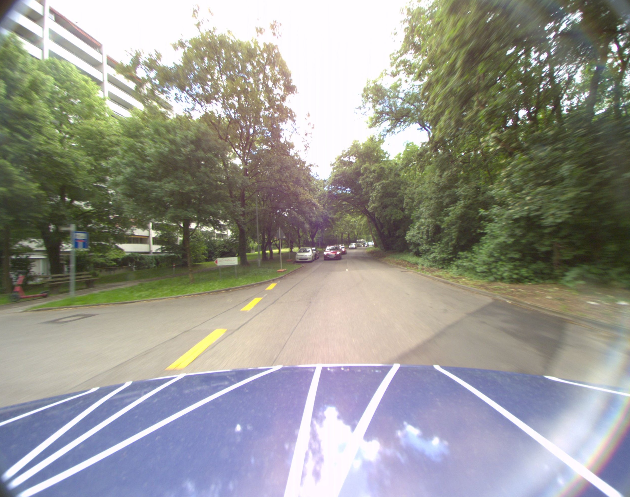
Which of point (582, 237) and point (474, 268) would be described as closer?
point (582, 237)

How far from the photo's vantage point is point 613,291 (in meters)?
5.77

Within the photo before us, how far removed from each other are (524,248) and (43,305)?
17659 mm

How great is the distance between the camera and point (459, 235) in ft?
36.7

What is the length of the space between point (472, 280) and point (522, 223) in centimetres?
319

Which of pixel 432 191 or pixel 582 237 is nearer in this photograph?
pixel 582 237

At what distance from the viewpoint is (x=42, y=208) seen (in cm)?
1113

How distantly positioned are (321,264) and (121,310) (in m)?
14.6

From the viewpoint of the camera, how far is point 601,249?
242 inches

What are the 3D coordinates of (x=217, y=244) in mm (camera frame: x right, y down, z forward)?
(-17936, -680, 42401)

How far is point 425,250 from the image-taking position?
48.4 ft

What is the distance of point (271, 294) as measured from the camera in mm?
8688

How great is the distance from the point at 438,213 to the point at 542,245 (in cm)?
517

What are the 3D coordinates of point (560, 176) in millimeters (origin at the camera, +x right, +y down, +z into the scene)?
(6868, -2012, 6277)

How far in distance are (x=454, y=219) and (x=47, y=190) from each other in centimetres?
2017

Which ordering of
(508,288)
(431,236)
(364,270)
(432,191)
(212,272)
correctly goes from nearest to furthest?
1. (508,288)
2. (432,191)
3. (431,236)
4. (364,270)
5. (212,272)

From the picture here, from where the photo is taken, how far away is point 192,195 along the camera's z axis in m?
10.5

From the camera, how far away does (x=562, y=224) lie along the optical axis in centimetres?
577

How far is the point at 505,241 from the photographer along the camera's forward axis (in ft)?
25.3

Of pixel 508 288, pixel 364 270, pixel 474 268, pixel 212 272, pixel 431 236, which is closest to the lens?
pixel 508 288

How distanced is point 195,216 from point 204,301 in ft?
16.5

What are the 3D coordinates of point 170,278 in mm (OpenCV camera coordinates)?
(-10061, 2102, 16104)

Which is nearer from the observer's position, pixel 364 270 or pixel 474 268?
pixel 474 268
